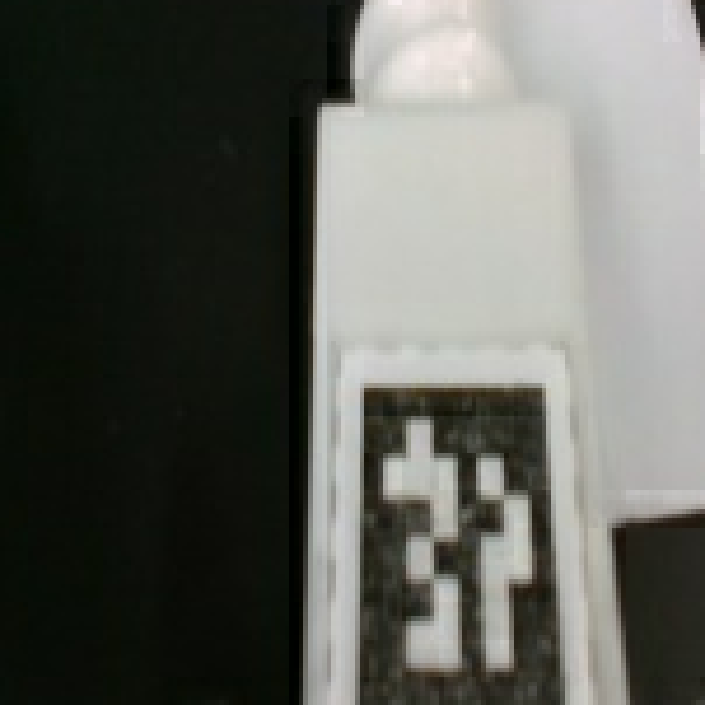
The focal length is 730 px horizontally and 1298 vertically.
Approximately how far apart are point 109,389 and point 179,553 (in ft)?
0.06

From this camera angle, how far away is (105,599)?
0.10 m

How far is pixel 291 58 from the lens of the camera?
135 millimetres

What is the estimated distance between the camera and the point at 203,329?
0.388ft

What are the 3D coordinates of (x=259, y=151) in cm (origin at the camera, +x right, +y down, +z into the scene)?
(-1.6, -1.9, 12.9)

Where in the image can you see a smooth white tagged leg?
[455,371]

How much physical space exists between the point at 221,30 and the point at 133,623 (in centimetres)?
6.3

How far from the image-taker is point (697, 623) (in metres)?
0.10

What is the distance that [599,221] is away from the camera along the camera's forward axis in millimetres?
124

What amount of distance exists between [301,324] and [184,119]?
1.24 inches

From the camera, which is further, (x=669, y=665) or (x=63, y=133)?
(x=63, y=133)

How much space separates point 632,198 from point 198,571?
80 millimetres

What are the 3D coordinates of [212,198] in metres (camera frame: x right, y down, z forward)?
(-0.023, -0.014, 0.126)

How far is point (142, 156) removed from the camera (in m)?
0.13

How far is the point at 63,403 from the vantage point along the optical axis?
114 mm

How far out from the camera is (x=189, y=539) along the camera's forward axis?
0.11 meters
